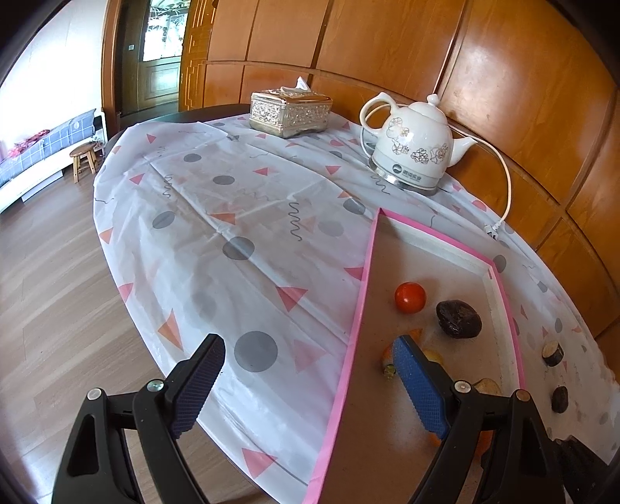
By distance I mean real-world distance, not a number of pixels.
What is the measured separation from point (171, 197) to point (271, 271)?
169mm

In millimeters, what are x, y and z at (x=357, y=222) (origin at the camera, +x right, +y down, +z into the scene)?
(61, -58, 289)

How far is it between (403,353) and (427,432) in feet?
0.329

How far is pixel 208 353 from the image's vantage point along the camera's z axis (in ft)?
0.303

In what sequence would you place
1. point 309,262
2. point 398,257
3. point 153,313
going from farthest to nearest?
1. point 398,257
2. point 309,262
3. point 153,313

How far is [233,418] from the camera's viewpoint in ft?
0.444

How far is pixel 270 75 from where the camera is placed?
2.066 feet

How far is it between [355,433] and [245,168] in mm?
356

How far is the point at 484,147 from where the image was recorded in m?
0.361

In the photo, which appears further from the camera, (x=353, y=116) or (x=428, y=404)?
(x=353, y=116)

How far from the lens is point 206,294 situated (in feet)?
0.589

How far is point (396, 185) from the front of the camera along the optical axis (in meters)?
0.405

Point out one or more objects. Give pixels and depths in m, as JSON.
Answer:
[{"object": "tomato", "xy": [410, 297], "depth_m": 0.190}, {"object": "dark fruit", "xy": [458, 319], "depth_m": 0.177}, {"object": "pink-rimmed tray", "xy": [362, 295], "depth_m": 0.174}]

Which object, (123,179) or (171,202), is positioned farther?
(123,179)

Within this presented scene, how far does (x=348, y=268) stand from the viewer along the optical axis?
0.232 meters

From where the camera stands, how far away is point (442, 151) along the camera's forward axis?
13.21 inches

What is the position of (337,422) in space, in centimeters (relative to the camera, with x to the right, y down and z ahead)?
(1.6, 8.2, 10.9)

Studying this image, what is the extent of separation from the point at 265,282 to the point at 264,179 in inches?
7.25
